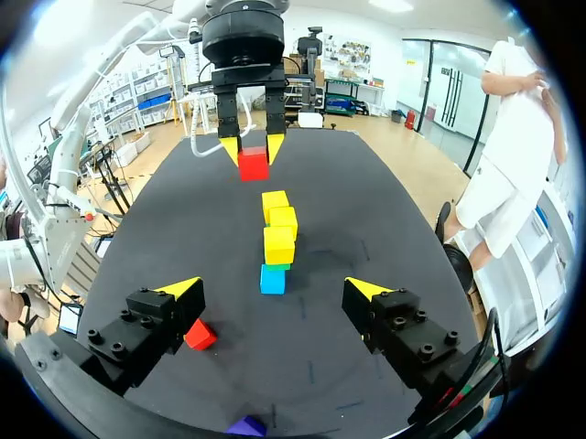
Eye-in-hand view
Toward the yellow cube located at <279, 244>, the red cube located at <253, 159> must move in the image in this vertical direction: down.
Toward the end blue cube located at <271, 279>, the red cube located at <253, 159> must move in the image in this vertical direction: down.
